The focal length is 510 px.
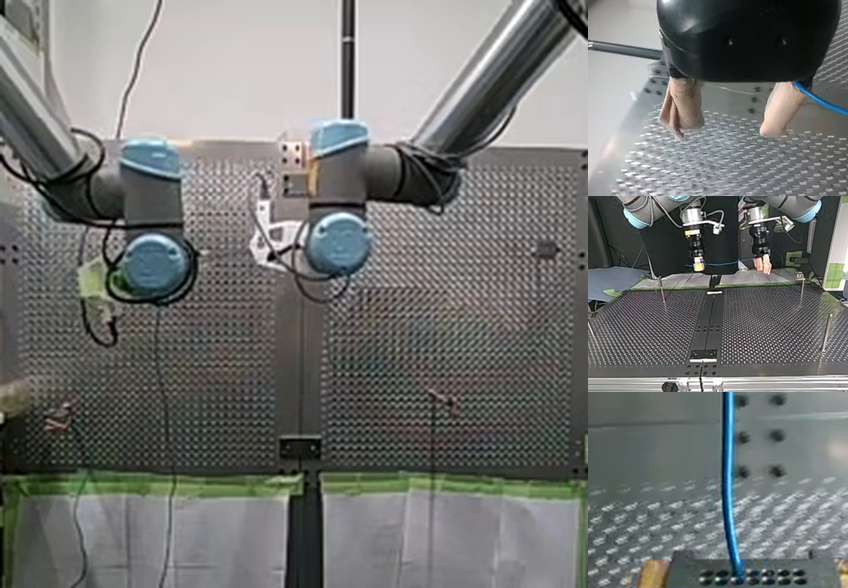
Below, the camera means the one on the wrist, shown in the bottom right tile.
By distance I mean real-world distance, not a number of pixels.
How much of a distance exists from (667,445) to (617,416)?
0.150ft

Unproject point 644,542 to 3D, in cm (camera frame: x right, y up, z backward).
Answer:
(-6.5, -4.7, -46.1)

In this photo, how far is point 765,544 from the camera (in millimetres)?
456

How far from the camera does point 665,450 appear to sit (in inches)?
17.11

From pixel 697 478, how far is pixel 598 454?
0.278 feet

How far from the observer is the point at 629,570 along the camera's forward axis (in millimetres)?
470

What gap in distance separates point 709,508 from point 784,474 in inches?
2.83

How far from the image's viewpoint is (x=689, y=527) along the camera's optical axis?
0.454 m

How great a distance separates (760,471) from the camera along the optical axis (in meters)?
0.436

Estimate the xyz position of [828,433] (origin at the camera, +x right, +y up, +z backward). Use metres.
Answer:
(0.092, 0.047, -0.424)

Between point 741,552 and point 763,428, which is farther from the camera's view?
point 741,552

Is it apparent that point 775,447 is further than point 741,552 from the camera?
No

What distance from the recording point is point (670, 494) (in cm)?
44.6

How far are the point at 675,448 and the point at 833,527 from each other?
0.155m

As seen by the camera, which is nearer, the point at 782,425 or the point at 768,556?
the point at 782,425

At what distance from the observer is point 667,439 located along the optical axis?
0.432 m

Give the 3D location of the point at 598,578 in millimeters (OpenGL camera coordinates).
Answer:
(-108, -81, -473)

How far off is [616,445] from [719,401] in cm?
9.5

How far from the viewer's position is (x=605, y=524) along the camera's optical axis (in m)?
0.457

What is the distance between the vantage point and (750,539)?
45.5cm

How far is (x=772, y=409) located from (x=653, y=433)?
3.96 inches
